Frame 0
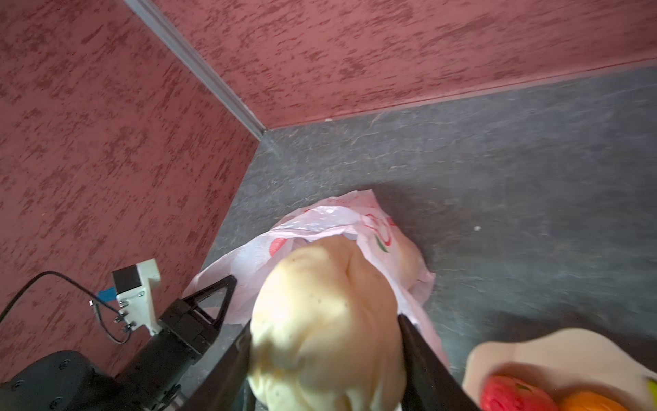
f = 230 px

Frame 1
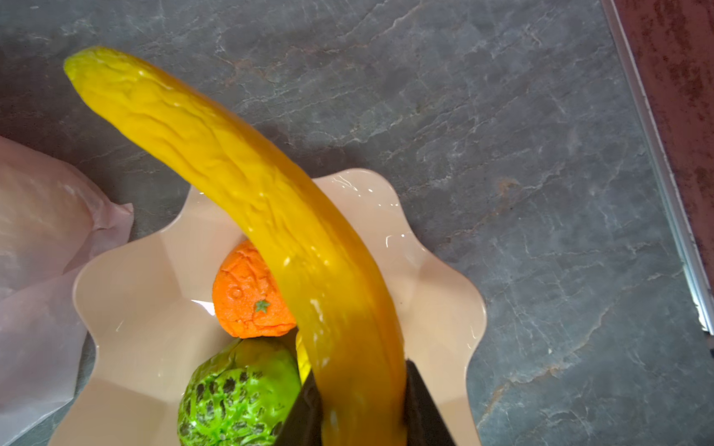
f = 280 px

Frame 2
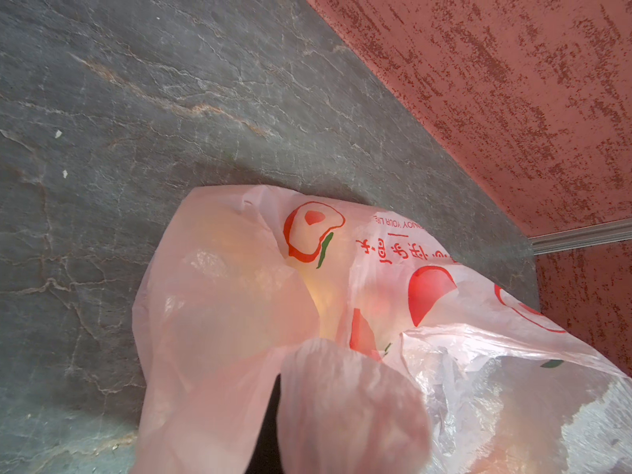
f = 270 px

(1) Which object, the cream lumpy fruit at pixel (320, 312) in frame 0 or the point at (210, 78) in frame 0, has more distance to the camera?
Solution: point at (210, 78) in frame 0
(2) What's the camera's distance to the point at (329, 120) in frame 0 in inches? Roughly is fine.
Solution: 27
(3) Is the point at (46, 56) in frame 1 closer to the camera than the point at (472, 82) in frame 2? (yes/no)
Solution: yes
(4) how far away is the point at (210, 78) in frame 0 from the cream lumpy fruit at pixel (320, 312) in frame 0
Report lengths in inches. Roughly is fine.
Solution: 32
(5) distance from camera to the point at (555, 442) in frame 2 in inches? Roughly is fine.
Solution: 8
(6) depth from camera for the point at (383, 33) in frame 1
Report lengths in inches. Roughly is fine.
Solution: 10
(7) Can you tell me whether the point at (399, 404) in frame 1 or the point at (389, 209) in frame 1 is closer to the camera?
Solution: point at (399, 404) in frame 1
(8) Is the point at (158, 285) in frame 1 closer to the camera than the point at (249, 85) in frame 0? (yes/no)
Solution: yes
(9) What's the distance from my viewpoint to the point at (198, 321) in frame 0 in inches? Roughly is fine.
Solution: 11
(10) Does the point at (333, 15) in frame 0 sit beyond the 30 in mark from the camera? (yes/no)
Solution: no
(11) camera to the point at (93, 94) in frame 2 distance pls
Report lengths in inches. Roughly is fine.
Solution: 8
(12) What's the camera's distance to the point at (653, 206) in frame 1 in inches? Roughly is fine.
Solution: 10
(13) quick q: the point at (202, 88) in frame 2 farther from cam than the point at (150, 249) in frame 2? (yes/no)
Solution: yes
